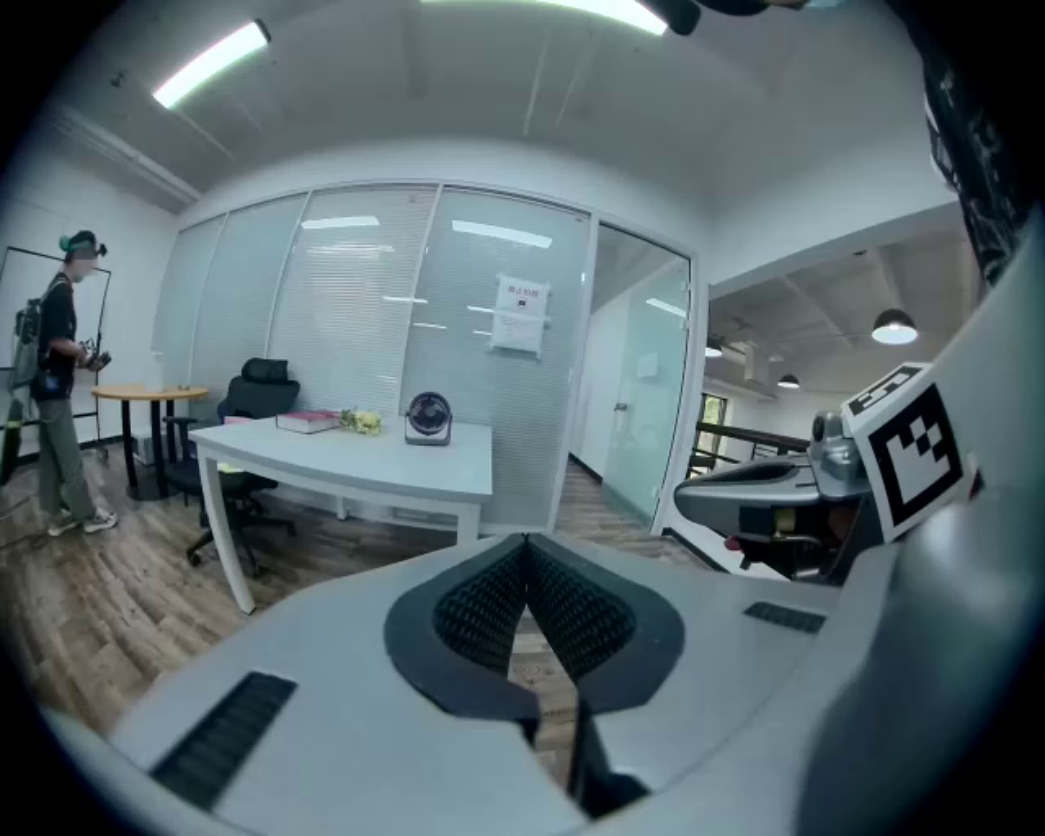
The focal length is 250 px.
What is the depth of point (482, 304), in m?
1.485
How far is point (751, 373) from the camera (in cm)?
244.3
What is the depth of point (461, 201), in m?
1.366
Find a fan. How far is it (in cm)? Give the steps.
Location: (428, 418)
Opposite edges: (405, 418), (451, 418)
Size in pixels = 451 - 405 = 46 px
Physical size ≈ 16.8 cm
Distance = focal length · physical size / size in pixels = 250 · 16.8 / 46 = 91.3 cm
